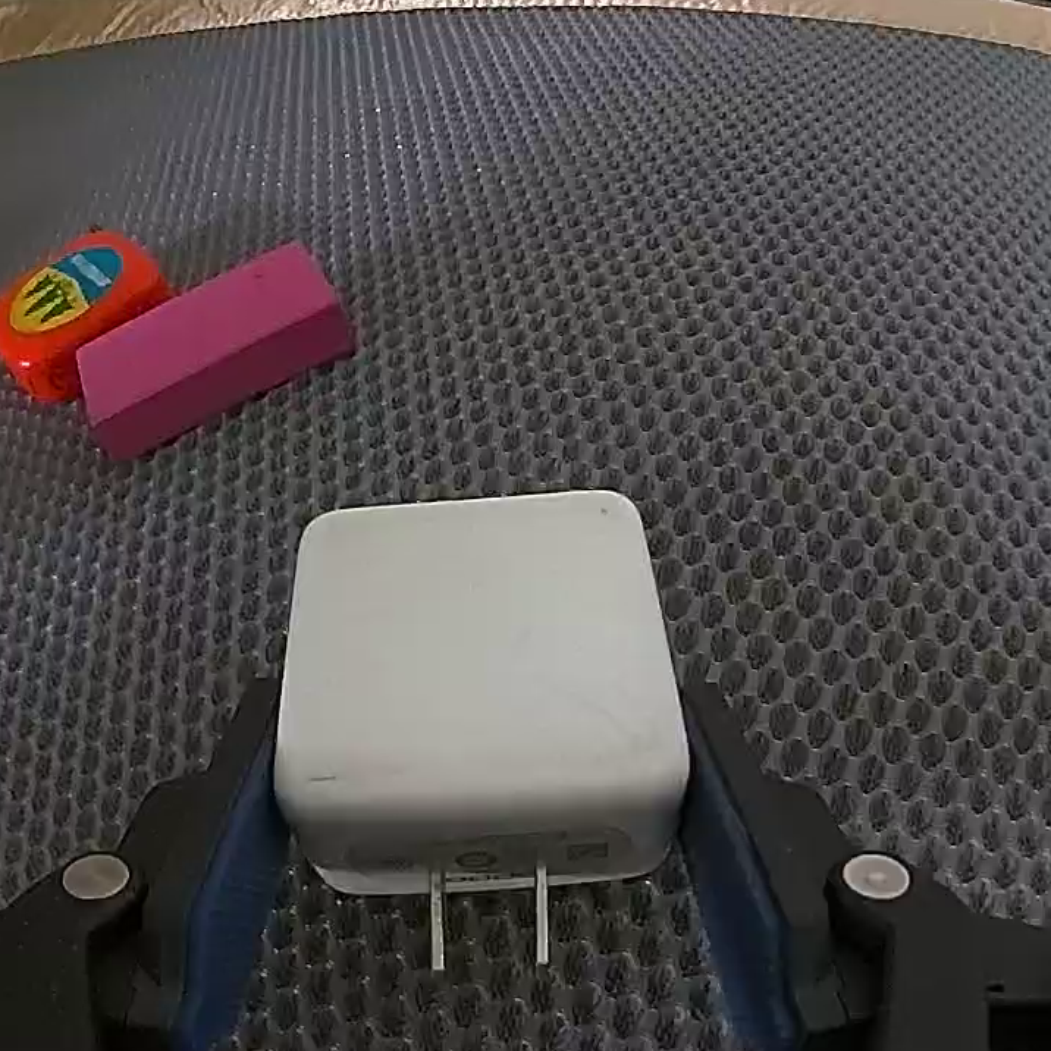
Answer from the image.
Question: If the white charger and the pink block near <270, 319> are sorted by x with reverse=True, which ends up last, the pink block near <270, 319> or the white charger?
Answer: The pink block

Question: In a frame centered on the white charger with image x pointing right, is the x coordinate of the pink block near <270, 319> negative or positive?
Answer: Negative

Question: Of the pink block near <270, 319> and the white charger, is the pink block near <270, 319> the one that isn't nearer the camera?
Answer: Yes

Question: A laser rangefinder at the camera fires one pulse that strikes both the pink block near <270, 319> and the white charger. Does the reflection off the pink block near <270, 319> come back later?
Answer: Yes

